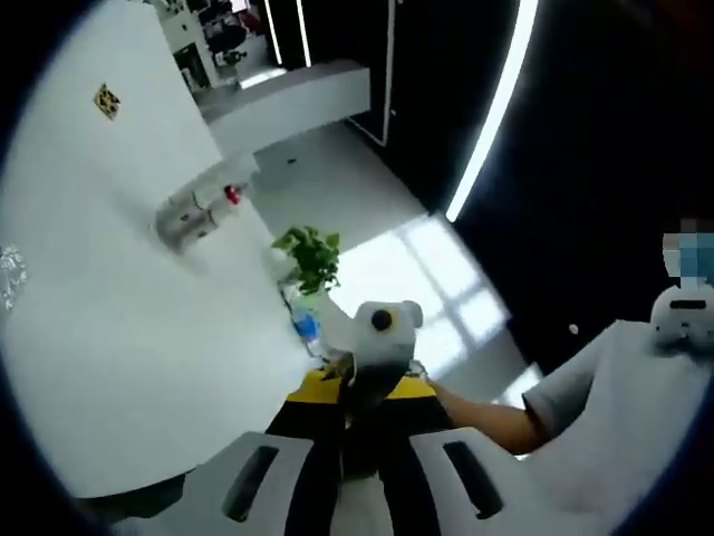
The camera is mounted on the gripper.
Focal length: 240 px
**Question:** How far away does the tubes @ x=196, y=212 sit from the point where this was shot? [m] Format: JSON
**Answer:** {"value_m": 0.287}

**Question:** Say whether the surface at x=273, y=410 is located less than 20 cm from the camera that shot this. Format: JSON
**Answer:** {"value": false}

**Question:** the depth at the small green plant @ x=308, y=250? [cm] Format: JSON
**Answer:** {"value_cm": 110.5}

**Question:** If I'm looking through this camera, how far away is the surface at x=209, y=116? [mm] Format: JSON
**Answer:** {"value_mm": 1878}

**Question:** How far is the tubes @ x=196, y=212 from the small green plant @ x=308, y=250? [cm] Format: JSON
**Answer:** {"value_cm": 81.7}

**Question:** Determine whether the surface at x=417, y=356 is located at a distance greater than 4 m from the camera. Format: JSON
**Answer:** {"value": false}

